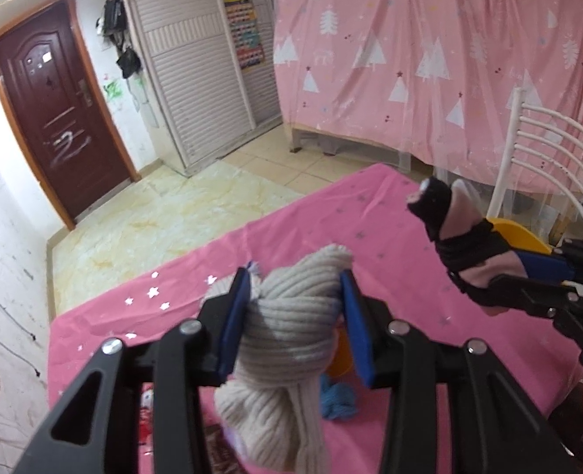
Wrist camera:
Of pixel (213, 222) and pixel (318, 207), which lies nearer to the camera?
pixel (318, 207)
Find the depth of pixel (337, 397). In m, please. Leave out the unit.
0.163
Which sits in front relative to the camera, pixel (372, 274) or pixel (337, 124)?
pixel (372, 274)
